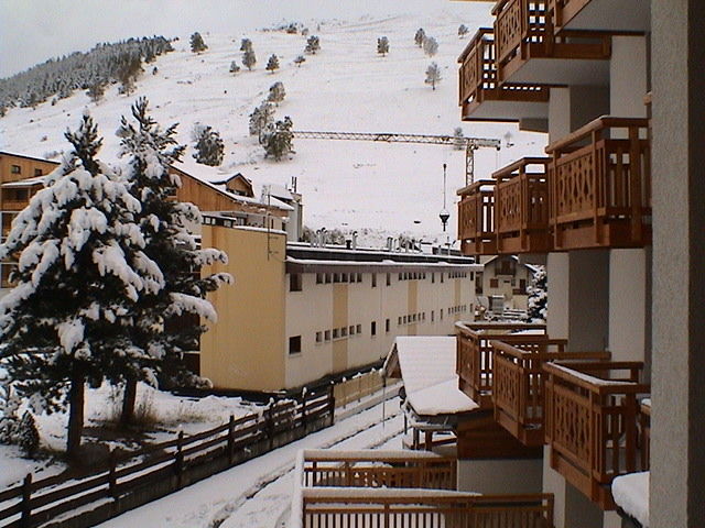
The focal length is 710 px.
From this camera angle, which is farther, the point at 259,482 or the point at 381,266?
the point at 381,266

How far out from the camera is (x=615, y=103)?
276 inches

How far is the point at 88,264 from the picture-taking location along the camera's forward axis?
1352 centimetres

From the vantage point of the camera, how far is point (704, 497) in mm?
1667

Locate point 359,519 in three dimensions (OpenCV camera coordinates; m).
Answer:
(0.10, 3.64, 10.03)

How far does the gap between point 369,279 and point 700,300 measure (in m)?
23.2

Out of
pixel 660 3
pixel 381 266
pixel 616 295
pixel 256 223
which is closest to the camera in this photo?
pixel 660 3

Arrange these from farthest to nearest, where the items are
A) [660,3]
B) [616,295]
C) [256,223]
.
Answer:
[256,223] → [616,295] → [660,3]

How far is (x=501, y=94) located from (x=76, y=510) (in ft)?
29.7

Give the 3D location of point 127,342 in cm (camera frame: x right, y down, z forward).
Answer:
(-426, 149, 1333)

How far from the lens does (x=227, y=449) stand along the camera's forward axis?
15.1m

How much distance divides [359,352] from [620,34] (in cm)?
1841

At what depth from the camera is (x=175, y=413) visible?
17.5 metres

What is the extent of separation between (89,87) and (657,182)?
180ft

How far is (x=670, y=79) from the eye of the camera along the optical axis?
5.88 feet

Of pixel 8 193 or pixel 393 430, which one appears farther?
pixel 8 193

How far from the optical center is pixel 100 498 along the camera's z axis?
11.7 metres

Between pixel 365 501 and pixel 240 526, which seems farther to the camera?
pixel 240 526

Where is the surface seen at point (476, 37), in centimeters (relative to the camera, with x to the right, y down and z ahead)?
(166, -303, 945)

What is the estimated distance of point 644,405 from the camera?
4836mm

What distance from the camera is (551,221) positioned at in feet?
21.8

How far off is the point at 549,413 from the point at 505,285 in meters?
42.0

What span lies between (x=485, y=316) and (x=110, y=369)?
28033mm
